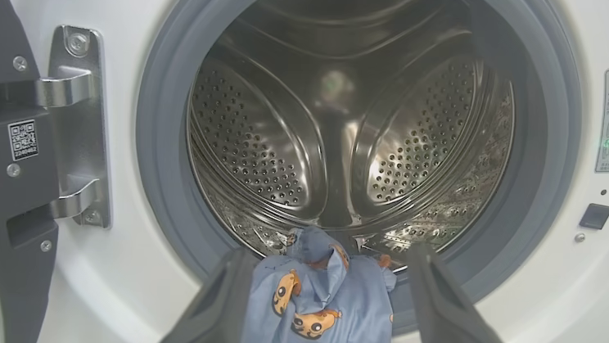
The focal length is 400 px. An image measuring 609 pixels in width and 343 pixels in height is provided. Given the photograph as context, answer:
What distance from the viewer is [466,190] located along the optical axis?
0.62 meters

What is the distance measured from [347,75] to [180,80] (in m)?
0.37

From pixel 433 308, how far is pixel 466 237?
0.35 m

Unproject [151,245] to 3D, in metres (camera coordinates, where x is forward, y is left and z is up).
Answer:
(0.323, 0.121, -0.060)

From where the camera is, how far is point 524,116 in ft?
1.12

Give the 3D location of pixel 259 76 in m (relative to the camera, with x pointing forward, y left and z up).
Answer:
(0.623, 0.067, 0.139)

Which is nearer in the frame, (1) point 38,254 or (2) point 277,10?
(1) point 38,254

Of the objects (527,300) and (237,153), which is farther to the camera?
(237,153)

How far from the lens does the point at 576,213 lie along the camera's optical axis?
0.32 meters

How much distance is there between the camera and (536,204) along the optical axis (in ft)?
1.02

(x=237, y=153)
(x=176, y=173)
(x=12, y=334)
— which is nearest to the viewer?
(x=12, y=334)

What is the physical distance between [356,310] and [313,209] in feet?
1.21

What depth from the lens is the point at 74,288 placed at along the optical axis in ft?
1.03

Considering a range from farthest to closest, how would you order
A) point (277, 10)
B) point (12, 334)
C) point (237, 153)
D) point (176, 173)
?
point (237, 153)
point (277, 10)
point (176, 173)
point (12, 334)

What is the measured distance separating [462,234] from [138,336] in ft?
1.07

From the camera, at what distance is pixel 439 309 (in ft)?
0.25

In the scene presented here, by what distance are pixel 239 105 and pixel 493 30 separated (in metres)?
0.43

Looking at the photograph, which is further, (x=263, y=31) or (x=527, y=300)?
(x=263, y=31)

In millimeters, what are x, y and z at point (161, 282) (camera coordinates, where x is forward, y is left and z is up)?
(336, 118, -93)

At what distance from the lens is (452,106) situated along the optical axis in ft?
2.14

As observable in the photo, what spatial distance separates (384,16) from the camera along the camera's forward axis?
0.57m

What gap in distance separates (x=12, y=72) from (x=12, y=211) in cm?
7.5

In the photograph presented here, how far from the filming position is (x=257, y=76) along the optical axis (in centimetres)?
62.4
